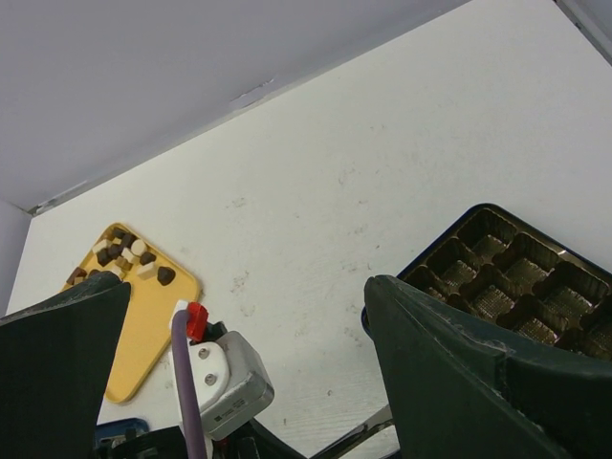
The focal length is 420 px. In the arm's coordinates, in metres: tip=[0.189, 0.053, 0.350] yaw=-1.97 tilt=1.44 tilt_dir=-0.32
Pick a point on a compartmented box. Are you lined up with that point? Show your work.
Compartmented box: at (492, 268)
Where the gripper would land if lowered vertically: (426, 406)
Gap right in the image: about 0.093 m
Gap up in the image: about 0.116 m
Image right, in the arm's axes = (cos(yaw), sin(yaw)) = (cos(-1.97), sin(-1.97)) = (-0.389, -0.921)
Image up, in the arm's axes = (-sin(yaw), cos(yaw)) = (0.921, -0.389)
Move = gap right * image right + gap up * image up = 0.093 * (-0.389, -0.921) + 0.116 * (0.921, -0.389) = (0.071, -0.131) m
Goal = tip + move = (0.189, 0.053) + (0.071, -0.131) = (0.260, -0.078) m
Distance to move = sqrt(0.071^2 + (-0.131)^2) = 0.149 m
Lined up (within 0.02 m)? 0.149 >= 0.02, so no
